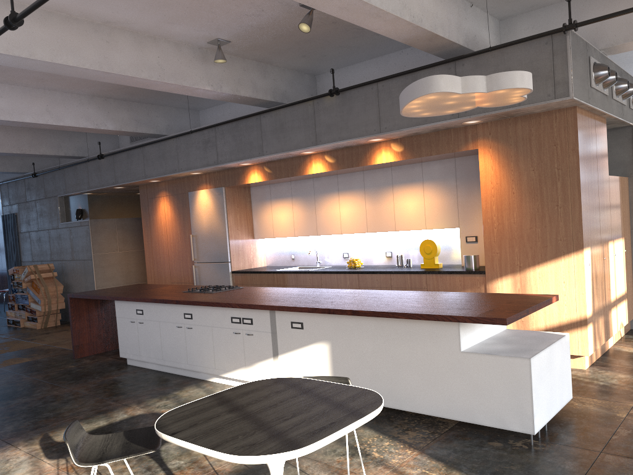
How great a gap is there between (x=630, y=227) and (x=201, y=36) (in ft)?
19.6

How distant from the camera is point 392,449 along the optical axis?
4.07m

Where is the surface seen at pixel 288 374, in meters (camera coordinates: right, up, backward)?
(-0.50, -1.24, -5.41)

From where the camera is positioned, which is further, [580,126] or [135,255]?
[135,255]

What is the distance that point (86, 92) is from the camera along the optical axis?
8335mm

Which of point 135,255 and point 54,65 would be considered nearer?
point 54,65

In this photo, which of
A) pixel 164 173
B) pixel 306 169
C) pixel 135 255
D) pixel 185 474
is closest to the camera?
pixel 185 474

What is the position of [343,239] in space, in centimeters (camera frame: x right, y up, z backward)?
(6, 16, -855)

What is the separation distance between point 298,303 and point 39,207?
31.6ft

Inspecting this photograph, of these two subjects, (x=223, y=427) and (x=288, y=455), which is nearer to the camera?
(x=288, y=455)

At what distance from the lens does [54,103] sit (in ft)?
26.7

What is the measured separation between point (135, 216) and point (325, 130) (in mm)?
6643

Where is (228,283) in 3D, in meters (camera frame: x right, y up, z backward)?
(-1.85, -0.57, -9.10)

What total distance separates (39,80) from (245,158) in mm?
2986

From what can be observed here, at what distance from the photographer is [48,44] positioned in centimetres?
530

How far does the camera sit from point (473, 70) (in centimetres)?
565

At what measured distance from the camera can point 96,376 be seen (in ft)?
22.6

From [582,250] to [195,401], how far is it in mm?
4452

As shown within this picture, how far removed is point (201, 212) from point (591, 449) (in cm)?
720

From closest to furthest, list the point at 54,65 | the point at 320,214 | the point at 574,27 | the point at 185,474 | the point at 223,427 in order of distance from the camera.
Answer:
1. the point at 223,427
2. the point at 185,474
3. the point at 574,27
4. the point at 54,65
5. the point at 320,214

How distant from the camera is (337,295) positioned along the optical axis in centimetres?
571

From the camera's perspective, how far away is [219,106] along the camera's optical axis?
9781mm

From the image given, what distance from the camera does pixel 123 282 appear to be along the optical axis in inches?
453
